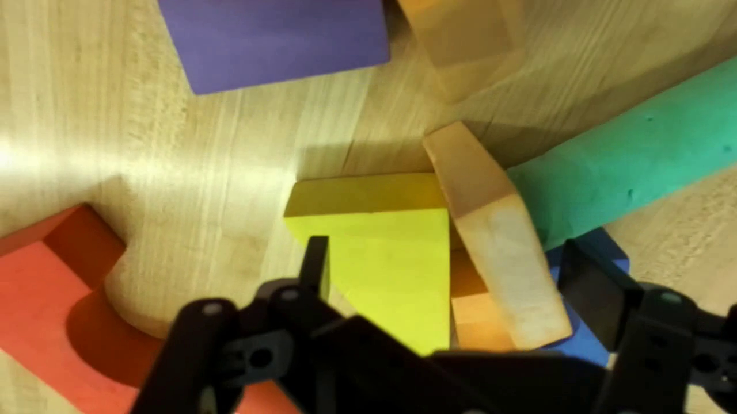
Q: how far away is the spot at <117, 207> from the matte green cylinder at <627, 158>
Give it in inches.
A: 9.7 inches
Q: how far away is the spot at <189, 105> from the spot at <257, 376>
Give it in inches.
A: 5.6 inches
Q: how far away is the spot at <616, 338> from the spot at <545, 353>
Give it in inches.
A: 1.8 inches
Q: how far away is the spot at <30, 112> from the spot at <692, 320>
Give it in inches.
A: 10.7 inches
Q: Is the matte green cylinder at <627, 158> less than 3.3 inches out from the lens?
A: No
